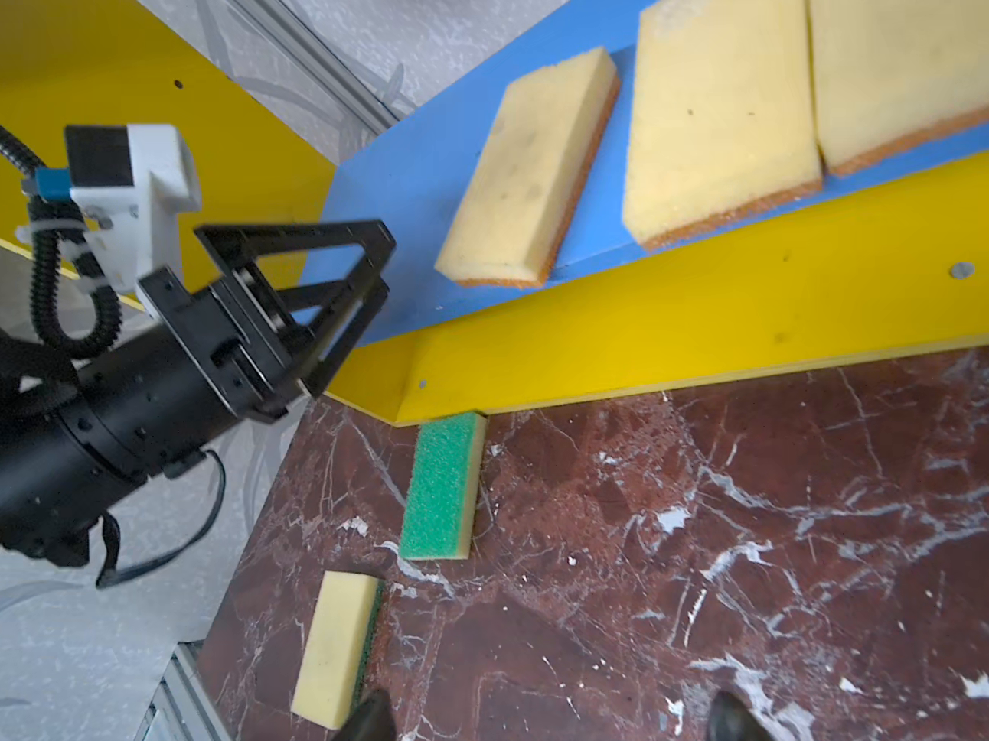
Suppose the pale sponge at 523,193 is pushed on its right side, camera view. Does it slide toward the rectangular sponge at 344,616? yes
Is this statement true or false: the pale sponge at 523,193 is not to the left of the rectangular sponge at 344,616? true
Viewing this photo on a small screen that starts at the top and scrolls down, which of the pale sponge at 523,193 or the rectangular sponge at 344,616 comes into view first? the pale sponge
